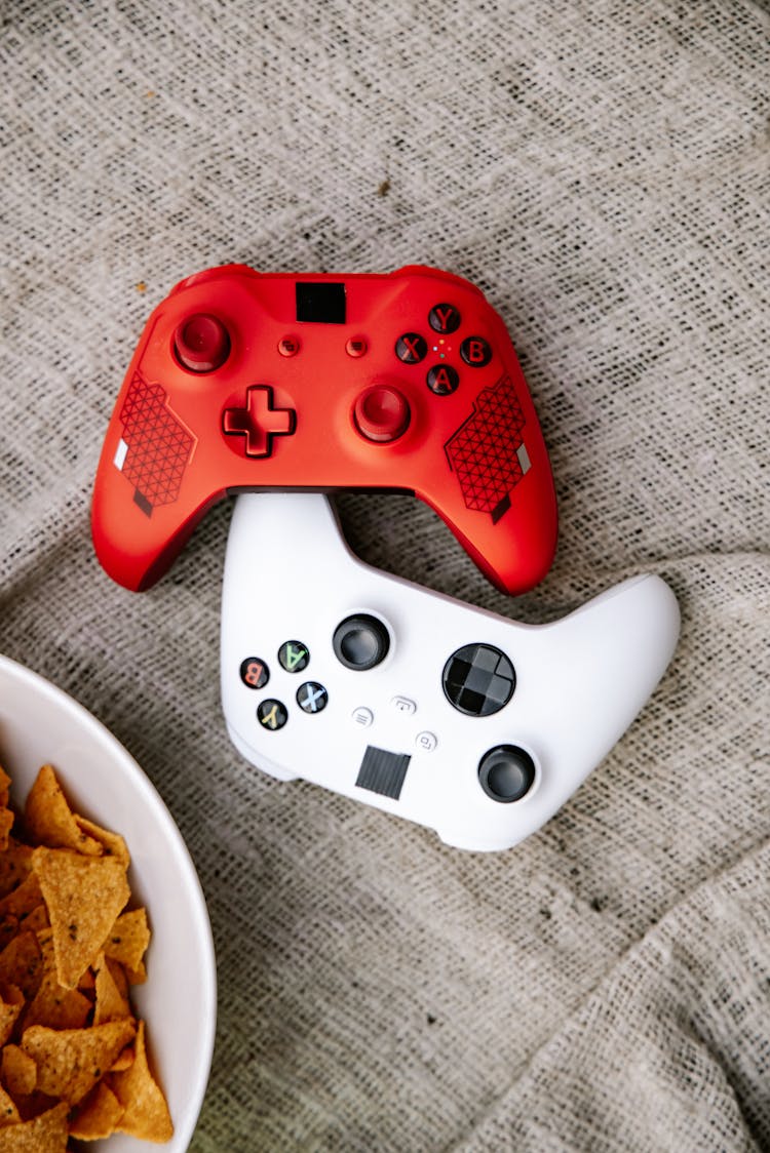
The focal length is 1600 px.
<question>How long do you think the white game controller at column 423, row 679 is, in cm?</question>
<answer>13.9 cm</answer>
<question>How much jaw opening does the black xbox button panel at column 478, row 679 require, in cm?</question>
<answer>2.5 cm</answer>
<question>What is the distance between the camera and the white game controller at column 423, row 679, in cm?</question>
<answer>53.2 cm</answer>
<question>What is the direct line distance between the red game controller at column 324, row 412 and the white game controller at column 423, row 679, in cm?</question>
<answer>9.5 cm</answer>
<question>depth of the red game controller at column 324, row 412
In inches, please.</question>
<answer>20.2 in</answer>
